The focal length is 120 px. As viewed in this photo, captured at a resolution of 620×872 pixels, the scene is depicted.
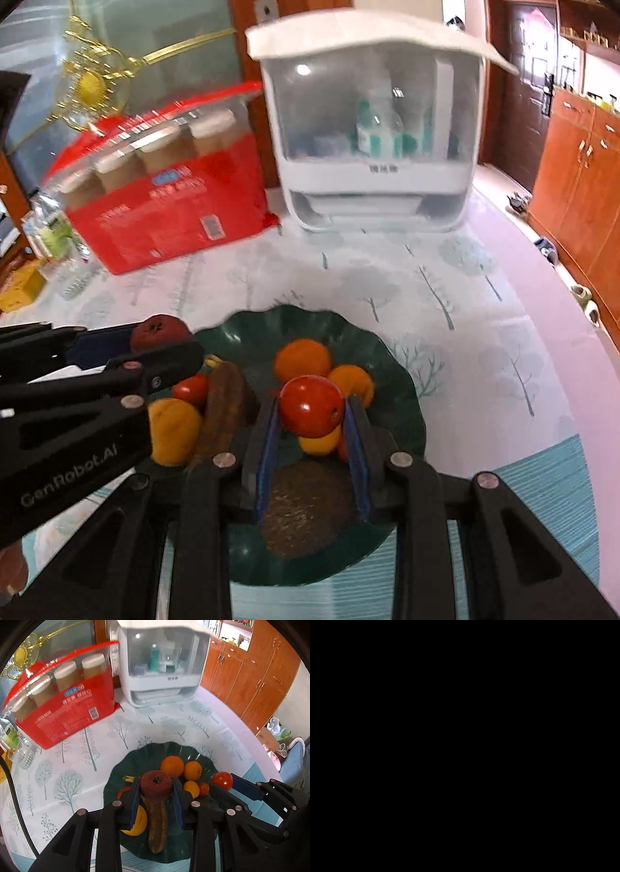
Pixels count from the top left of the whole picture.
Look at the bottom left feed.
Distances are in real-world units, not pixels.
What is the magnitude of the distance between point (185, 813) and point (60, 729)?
13.38 inches

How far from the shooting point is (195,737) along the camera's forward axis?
307 millimetres

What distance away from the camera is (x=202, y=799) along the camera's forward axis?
208mm

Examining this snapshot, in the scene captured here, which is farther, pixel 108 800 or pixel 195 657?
pixel 195 657

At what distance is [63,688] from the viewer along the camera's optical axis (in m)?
0.175

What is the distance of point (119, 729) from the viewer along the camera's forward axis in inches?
12.13

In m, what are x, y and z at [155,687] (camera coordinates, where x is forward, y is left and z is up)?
(0.288, -0.004, 0.172)

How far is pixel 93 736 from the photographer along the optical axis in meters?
0.293

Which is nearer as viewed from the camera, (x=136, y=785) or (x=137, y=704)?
(x=136, y=785)

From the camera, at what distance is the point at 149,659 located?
0.779 ft

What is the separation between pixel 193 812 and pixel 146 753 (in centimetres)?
18.8

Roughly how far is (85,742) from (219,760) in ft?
1.153

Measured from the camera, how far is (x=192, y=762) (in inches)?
8.84

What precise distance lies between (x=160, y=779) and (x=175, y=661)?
0.319 metres

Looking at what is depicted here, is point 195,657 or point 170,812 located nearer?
point 170,812

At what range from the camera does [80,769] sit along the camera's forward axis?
24.1cm

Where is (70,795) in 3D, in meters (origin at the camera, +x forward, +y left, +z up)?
(0.206, 0.189, -0.100)
